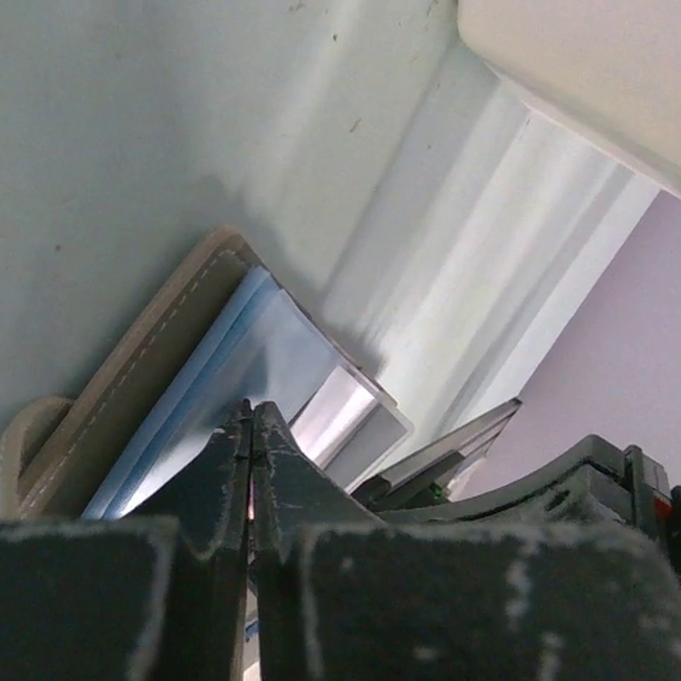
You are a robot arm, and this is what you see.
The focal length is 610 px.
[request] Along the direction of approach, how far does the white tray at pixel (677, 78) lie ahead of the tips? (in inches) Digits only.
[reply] 0.6
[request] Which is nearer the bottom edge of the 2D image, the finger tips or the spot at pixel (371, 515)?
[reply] the spot at pixel (371, 515)
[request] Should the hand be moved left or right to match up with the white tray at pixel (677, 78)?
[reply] right
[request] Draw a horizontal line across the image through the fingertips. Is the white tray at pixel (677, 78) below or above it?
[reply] above
